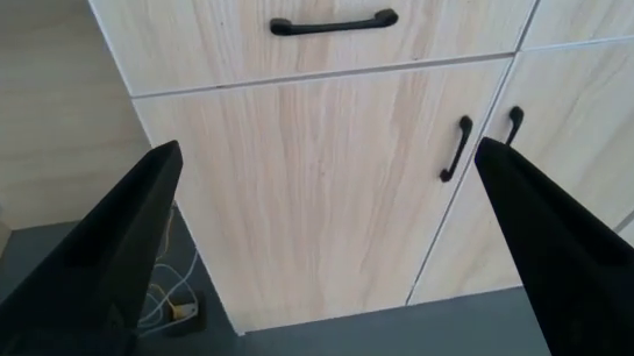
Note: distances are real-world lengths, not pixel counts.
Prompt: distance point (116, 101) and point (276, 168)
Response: 0.663 metres

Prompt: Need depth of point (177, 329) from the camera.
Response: 1.077 metres

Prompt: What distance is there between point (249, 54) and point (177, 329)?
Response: 0.946 metres

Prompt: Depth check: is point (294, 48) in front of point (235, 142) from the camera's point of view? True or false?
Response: true

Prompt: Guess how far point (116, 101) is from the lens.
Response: 0.978 metres

